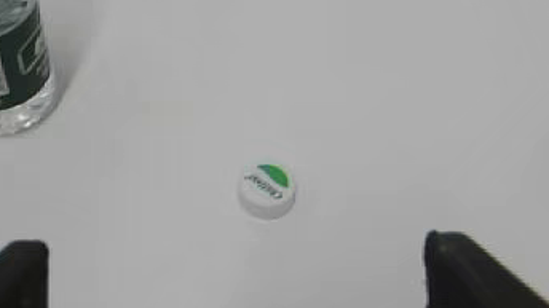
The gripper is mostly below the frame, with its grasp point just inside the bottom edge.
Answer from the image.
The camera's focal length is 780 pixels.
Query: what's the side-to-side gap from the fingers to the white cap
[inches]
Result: 0.7 inches right.
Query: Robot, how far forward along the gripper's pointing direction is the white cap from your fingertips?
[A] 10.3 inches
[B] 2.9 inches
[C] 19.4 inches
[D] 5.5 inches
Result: A
